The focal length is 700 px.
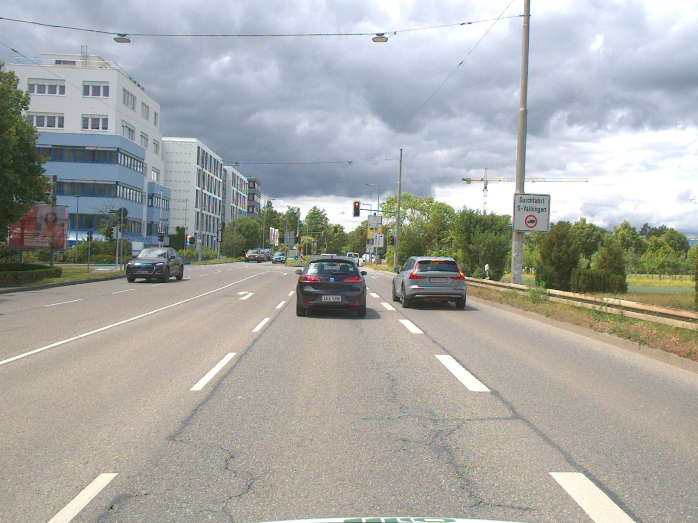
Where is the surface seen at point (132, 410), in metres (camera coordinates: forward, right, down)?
(6.95, -2.12, 1.39)

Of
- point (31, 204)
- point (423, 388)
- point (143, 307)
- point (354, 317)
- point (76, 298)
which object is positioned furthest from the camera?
point (31, 204)

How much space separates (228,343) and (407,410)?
5745mm

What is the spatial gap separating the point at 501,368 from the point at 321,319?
751cm

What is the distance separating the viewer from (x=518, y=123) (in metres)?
24.2

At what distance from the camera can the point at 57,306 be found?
64.3ft

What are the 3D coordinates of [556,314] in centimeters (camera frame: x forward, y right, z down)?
(1607, 476, 116)

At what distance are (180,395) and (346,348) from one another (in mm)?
4420

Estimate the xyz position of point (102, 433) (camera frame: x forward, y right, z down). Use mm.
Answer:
(6084, -2114, 1404)

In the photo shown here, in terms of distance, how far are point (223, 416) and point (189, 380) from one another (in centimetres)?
199

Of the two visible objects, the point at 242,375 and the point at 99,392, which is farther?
the point at 242,375

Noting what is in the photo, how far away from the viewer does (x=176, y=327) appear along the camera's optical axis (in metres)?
14.3

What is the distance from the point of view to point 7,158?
122ft

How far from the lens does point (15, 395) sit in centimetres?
760

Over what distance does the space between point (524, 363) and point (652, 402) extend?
2844 mm

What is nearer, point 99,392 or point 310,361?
point 99,392

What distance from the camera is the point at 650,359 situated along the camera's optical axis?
1077 centimetres

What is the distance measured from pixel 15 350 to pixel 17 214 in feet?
99.9

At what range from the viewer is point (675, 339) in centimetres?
1098

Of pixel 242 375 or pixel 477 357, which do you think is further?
pixel 477 357

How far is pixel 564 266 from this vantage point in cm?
5157

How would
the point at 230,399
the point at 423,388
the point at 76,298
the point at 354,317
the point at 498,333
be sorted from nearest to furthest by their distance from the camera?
the point at 230,399, the point at 423,388, the point at 498,333, the point at 354,317, the point at 76,298

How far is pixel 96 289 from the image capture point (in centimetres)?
2876
